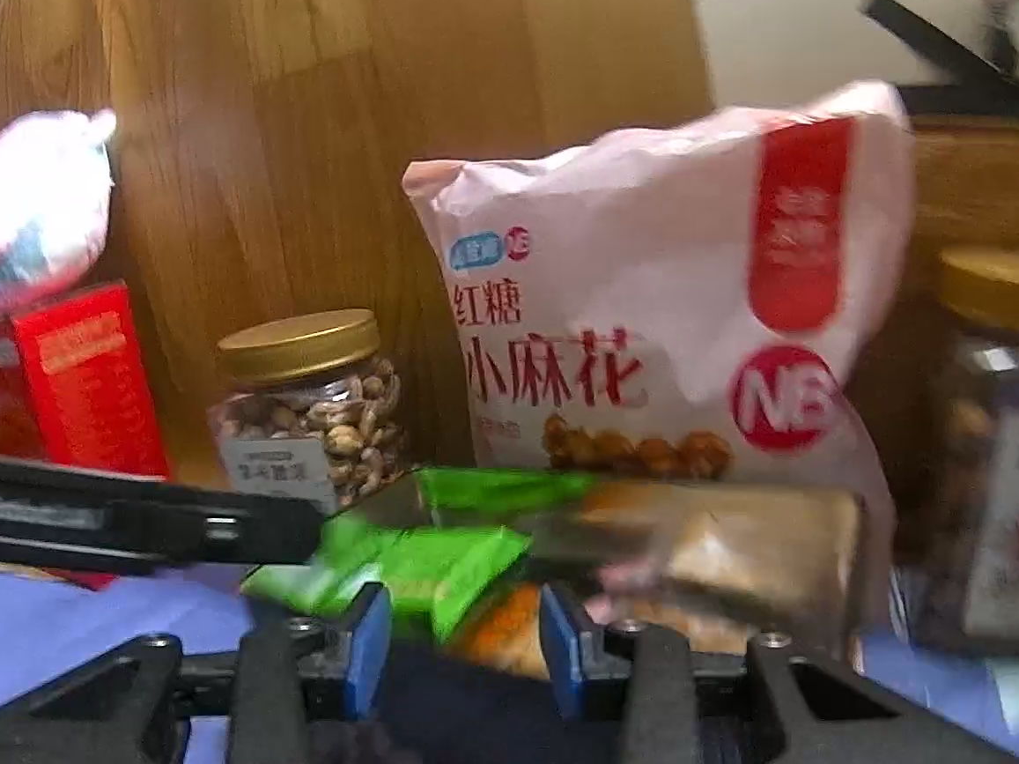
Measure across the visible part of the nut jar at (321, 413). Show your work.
Actual size: about 10.3 cm
Edges: (211, 429), (397, 403)
Size in pixels = sqrt((397 - 211)^2 + (429 - 403)^2) = 188 px
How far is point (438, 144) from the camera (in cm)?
32.6
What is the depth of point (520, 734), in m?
0.153
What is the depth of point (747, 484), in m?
0.238
